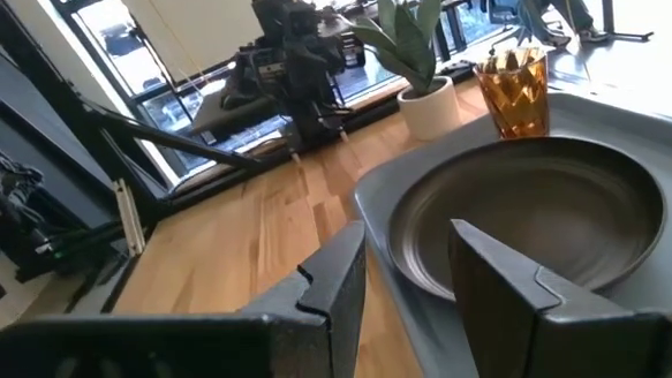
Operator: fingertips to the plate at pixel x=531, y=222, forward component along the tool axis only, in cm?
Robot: 23.9 centimeters
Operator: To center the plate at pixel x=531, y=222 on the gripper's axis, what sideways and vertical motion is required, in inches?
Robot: Right by 5.8 inches, then down by 4.9 inches
